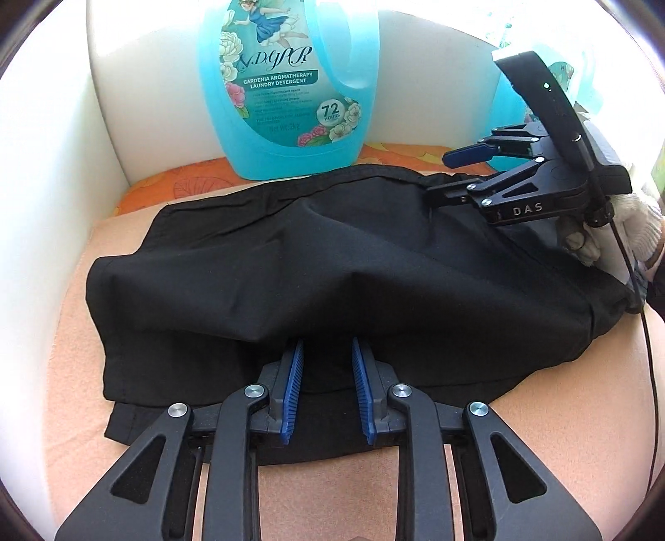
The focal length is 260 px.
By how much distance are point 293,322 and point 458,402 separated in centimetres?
9.9

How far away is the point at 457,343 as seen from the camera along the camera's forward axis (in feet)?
0.406

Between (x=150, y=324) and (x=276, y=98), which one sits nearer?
(x=150, y=324)

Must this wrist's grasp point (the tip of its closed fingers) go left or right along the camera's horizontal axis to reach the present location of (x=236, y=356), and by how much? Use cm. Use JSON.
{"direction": "left", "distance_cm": 4.8}

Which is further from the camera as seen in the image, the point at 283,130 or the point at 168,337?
the point at 283,130

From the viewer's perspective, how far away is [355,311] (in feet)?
0.363

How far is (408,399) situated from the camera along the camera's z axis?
2.78 inches

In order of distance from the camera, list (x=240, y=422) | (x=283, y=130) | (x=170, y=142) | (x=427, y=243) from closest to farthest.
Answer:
(x=240, y=422), (x=427, y=243), (x=283, y=130), (x=170, y=142)

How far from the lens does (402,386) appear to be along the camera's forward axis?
0.251 ft

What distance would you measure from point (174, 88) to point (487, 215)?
1.099ft

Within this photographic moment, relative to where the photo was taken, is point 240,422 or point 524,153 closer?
point 240,422

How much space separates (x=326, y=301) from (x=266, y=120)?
0.615ft

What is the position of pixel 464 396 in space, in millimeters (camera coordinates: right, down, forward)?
(75, 66, 116)

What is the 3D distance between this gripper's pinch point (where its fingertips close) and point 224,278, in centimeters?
6.8

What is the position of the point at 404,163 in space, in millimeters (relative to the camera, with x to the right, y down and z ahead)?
(92, -137, 279)

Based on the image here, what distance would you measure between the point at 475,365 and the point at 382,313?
0.070 m

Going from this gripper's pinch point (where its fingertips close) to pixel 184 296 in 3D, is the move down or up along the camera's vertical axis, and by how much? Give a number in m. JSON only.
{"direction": "up", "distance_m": 0.024}

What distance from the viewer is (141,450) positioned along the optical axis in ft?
0.145

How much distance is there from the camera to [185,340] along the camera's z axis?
5.11 inches

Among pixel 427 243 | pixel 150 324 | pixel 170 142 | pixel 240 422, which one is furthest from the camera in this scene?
pixel 170 142

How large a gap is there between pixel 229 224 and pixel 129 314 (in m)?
0.102

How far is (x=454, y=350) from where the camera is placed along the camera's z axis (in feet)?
0.406

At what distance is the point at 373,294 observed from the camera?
0.350ft

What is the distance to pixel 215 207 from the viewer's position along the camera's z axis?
198 millimetres

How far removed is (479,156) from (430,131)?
186 mm

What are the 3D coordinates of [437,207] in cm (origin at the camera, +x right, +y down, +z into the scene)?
(8.6, -5.5, 18.4)

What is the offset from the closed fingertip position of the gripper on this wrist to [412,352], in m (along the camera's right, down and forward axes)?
(0.044, 0.005, -0.007)
